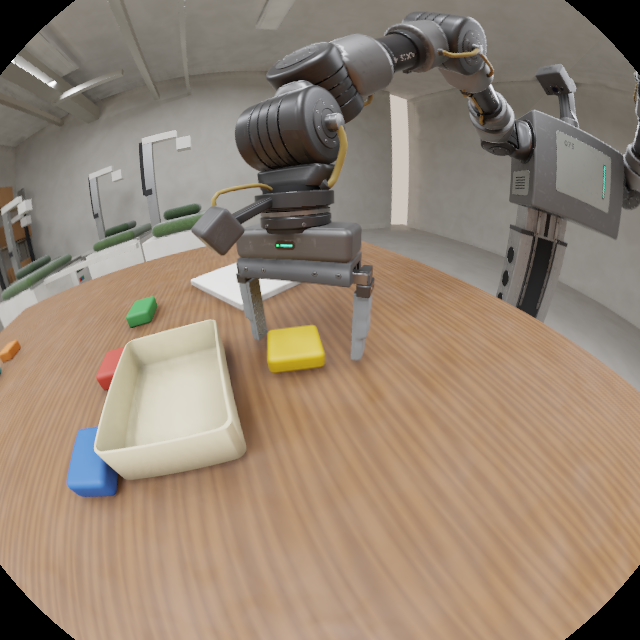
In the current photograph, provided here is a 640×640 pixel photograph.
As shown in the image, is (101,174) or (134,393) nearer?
(134,393)

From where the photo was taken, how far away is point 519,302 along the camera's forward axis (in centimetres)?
66.8

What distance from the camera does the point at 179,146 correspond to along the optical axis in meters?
1.949

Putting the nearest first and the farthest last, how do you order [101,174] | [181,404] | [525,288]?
1. [181,404]
2. [525,288]
3. [101,174]

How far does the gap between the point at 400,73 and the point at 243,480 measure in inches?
241.31

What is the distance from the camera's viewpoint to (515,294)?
2.189ft

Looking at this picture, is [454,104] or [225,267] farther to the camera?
[454,104]

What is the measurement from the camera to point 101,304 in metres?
0.448

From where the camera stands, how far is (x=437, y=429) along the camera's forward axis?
0.579 ft

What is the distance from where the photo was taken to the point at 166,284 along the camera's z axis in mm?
518

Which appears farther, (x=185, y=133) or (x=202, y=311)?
(x=185, y=133)

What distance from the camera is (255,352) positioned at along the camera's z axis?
0.924ft

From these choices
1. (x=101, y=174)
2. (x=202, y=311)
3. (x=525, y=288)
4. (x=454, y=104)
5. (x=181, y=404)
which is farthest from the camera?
(x=454, y=104)

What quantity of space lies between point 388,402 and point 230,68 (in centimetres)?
561.0

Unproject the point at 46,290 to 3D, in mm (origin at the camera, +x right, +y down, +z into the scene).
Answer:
(-3271, -353, 1541)

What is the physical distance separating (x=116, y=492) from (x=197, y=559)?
0.306 feet

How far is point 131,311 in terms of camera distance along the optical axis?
1.110 ft

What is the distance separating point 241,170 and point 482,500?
5062 mm

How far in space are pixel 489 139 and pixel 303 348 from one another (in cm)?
61.6

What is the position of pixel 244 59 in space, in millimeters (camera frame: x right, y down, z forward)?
(-1334, -4603, 2337)

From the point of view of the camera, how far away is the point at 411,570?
8.2 centimetres

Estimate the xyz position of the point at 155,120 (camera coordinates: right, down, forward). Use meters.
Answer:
(-3.009, -3.650, 2.621)

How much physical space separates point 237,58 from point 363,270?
5169mm
